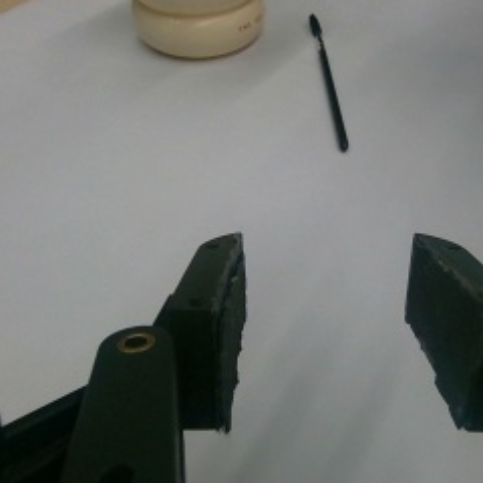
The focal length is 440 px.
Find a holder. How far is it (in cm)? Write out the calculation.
Position in the image: (198, 23)
Opposite edges: (137, 30), (260, 30)
Apparent size = 260 − 137 = 123 px
Real size ≈ 9.1 cm
Distance = focal length × real size / apparent size = 440 × 9.1 / 123 = 32.6 cm
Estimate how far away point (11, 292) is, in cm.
20.5
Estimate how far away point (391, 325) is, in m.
0.20
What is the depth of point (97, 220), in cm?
23.3
